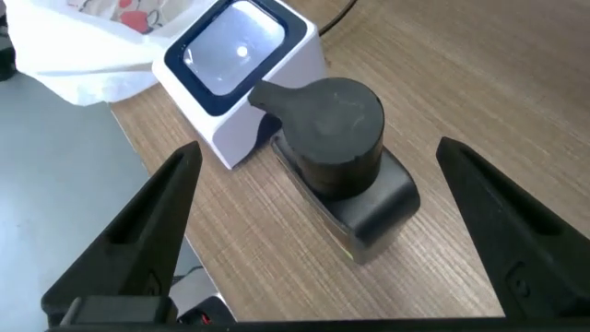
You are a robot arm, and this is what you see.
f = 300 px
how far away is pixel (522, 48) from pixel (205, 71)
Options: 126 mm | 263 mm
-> 263 mm
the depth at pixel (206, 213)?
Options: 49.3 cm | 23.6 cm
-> 23.6 cm
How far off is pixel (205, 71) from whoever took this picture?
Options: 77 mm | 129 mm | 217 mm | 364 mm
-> 217 mm
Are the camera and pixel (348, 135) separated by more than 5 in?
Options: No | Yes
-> No
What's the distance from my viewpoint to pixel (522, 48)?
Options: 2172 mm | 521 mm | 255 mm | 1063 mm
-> 255 mm
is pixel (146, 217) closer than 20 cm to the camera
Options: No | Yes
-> Yes
